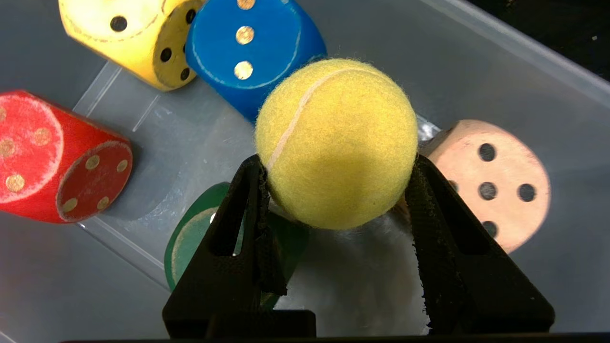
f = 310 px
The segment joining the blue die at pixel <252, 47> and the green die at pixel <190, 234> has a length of nine centimetres.
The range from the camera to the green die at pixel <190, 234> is thirteen centimetres.
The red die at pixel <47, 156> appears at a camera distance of thirteen centimetres.
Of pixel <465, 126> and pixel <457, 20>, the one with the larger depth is pixel <465, 126>.
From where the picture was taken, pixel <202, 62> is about fourteen centimetres away.
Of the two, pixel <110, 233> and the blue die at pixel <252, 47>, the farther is pixel <110, 233>.
